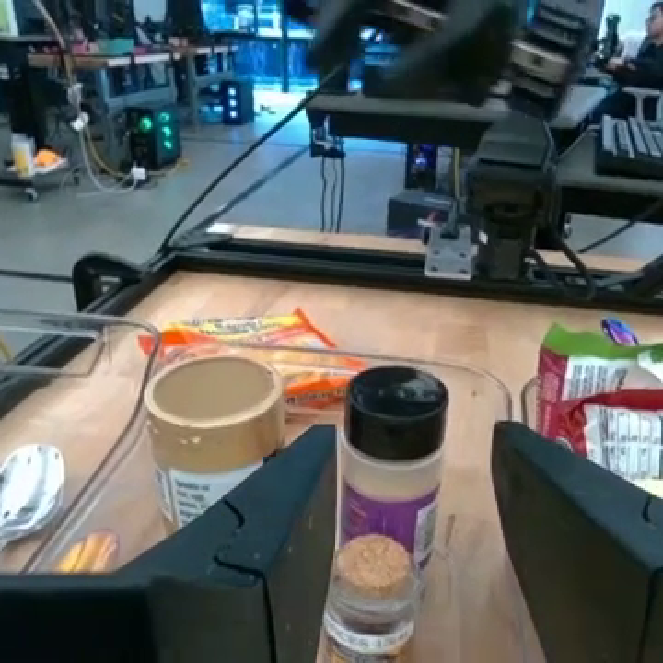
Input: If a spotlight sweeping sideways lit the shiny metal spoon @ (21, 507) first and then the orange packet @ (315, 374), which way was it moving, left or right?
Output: right
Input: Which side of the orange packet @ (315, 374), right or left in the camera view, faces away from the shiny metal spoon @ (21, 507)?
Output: right
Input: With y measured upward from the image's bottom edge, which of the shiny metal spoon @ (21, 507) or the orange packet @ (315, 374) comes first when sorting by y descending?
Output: the orange packet
